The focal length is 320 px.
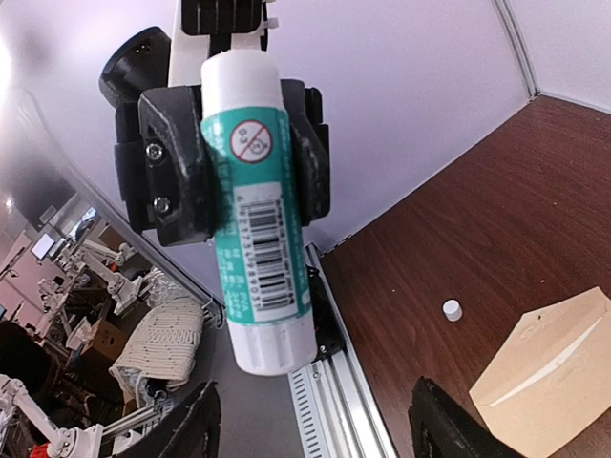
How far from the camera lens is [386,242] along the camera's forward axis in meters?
0.624

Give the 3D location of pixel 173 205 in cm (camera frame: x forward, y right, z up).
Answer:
(11.8, -5.3, 0.8)

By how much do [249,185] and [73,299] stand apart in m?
4.045

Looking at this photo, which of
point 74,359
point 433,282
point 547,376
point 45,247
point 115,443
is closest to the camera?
point 547,376

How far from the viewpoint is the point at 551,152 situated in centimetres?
49.9

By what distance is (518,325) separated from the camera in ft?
1.055

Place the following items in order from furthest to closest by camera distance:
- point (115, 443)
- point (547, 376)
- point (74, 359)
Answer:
point (74, 359) > point (115, 443) > point (547, 376)

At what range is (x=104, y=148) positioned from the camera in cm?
55.5

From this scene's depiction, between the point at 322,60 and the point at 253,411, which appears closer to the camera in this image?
the point at 253,411

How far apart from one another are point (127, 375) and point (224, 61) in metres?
0.850

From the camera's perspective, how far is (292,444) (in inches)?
16.32

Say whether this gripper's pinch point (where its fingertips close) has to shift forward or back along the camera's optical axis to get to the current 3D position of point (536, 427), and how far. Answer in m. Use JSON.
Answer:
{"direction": "forward", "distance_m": 0.155}

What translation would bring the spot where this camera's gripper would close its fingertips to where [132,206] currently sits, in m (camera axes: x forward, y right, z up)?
(0.043, -0.084, 0.064)

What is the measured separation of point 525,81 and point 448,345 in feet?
2.341

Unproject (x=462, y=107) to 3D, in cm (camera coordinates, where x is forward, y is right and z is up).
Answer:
(67.4, 36.1, 28.3)

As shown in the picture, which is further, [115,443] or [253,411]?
[115,443]

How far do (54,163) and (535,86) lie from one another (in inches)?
45.84

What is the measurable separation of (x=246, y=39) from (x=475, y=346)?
1.391 feet

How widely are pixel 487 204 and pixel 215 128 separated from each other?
1.868 ft

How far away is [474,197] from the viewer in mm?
559

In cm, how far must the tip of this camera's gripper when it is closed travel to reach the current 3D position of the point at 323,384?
42.5

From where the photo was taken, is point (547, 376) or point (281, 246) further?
point (547, 376)

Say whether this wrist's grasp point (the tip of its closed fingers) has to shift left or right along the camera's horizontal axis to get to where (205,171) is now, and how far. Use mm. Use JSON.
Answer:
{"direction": "left", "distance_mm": 25}

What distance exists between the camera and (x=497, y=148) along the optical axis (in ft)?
1.982

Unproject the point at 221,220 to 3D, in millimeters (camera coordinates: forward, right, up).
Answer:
(72, -20, 1)

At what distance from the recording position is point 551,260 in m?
0.375

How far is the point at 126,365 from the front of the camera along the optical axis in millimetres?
665
